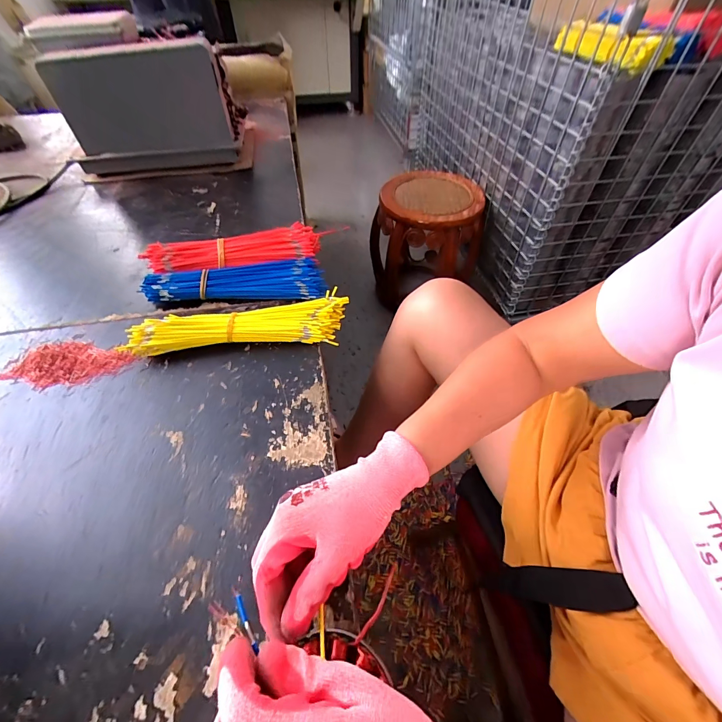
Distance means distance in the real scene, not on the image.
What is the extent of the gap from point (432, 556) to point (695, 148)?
1.078m

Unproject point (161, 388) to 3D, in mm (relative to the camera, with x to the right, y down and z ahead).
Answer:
(-235, 33, 402)

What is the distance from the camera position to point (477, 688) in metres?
0.649

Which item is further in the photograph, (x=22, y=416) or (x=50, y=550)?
(x=22, y=416)

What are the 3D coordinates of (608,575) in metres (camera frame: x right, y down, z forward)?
(0.214, 0.186, 0.296)

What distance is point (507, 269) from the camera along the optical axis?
1.042 m

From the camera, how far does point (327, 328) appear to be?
0.438 metres

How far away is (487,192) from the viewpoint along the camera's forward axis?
1054 millimetres

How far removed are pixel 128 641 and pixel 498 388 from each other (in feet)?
1.179

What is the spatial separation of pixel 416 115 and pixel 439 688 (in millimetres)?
2039

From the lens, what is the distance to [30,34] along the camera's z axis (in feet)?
2.048

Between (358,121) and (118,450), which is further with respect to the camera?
(358,121)

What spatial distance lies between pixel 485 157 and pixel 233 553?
117.4cm

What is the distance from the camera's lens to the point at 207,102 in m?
0.665

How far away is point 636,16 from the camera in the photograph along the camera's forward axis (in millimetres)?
565

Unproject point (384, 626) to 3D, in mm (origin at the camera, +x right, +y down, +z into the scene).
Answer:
(49, 546, 703)

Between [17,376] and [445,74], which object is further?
[445,74]

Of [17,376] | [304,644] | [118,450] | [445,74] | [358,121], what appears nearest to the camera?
[304,644]

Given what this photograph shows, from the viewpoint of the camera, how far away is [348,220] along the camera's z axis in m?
1.622

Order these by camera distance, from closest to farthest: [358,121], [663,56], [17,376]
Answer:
[17,376]
[663,56]
[358,121]

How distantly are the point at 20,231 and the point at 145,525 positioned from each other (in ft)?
2.130

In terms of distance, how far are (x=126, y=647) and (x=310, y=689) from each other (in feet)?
0.574

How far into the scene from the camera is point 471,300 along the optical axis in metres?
0.475
